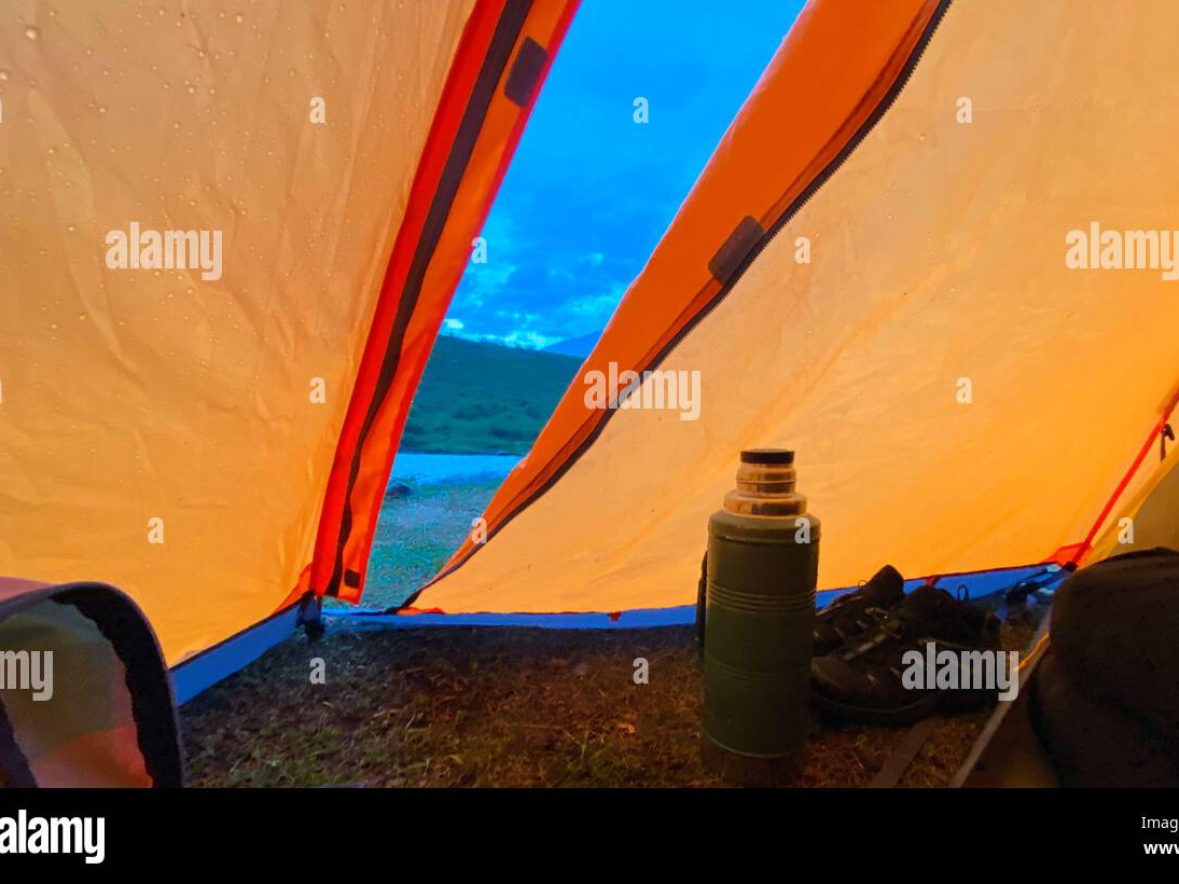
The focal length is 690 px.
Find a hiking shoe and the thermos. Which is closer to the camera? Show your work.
Hiking shoe: pixel (886, 665), depth ≈ 77.6 cm
Thermos: pixel (760, 622), depth ≈ 61.7 cm
Depths: 61.7 < 77.6
Answer: thermos
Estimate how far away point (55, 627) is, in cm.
40.6
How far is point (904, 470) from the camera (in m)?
0.93
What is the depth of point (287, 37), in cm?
53.8
